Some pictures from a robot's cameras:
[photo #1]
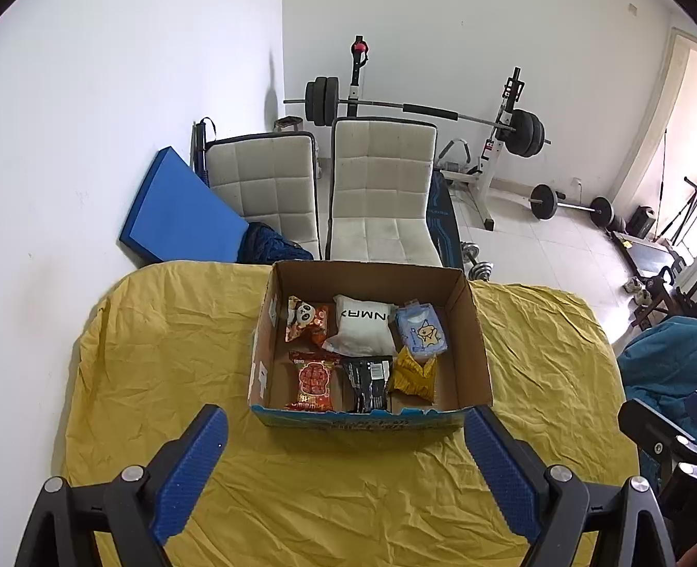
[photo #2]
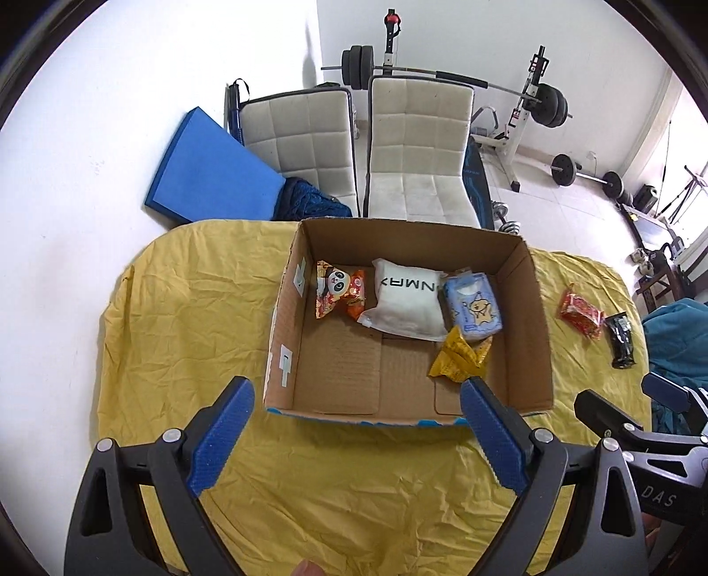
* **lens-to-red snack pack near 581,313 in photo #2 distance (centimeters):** 38.0
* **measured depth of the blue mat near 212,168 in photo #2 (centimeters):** 56.4
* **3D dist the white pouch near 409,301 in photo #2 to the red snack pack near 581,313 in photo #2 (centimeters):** 35.4
